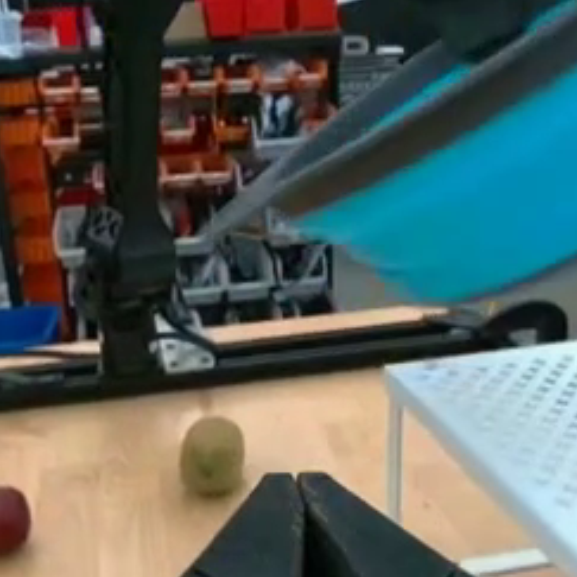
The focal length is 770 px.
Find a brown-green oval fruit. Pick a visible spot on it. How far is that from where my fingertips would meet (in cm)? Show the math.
Where the fingertips would meet: pixel (292, 501), depth ≈ 10.9 cm
Brown-green oval fruit: pixel (217, 440), depth ≈ 55.9 cm
Ahead = object depth - fingertip depth = 55.9 - 10.9 = 45.0 cm
Right of the fingertips ≈ -1.1 cm
Down from the fingertips ≈ 3.2 cm
Distance = sqrt(ahead^2 + right^2 + down^2) = sqrt(45.0^2 + (-1.1)^2 + 3.2^2) = 45.1 cm
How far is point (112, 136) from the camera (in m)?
0.646
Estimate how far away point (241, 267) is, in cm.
249.2
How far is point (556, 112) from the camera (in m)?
0.215
